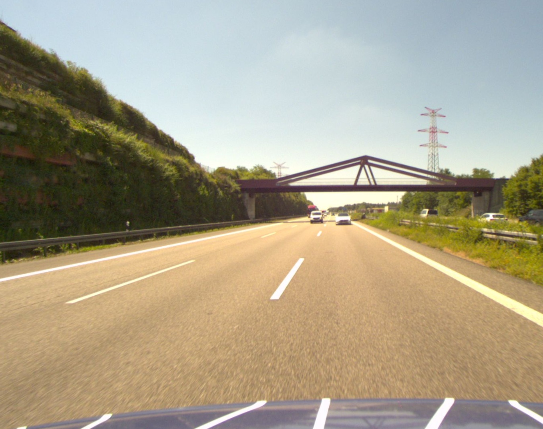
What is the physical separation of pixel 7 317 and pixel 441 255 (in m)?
11.5

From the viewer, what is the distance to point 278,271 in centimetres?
1059

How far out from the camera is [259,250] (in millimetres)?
16868

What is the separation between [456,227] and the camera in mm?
14924

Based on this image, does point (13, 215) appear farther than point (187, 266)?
Yes

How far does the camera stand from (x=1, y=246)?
15.0m

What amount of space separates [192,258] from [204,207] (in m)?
28.7

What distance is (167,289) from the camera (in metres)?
8.81

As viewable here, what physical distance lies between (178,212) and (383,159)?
39380 millimetres

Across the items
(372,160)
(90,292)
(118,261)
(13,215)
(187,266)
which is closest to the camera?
(90,292)

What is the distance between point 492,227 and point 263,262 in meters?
8.27

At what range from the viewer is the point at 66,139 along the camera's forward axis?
24.3 metres

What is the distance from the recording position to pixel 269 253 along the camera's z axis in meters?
15.2

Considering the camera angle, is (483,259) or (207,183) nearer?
(483,259)

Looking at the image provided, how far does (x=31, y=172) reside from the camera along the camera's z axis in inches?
831

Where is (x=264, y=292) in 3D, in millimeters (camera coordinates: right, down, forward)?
(-68, 1662, 7866)

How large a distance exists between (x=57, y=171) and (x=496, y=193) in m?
62.5

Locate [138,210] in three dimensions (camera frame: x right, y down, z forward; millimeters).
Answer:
(-9835, -265, 29983)

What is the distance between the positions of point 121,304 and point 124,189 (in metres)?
21.9

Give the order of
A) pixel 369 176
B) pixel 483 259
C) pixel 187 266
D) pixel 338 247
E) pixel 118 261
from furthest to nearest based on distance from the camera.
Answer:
pixel 369 176 > pixel 338 247 > pixel 118 261 > pixel 187 266 > pixel 483 259

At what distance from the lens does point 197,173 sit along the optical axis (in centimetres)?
4517

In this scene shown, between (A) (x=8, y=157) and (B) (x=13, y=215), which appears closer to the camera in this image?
(B) (x=13, y=215)

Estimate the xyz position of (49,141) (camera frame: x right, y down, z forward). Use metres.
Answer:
(-12.06, -4.06, 22.54)
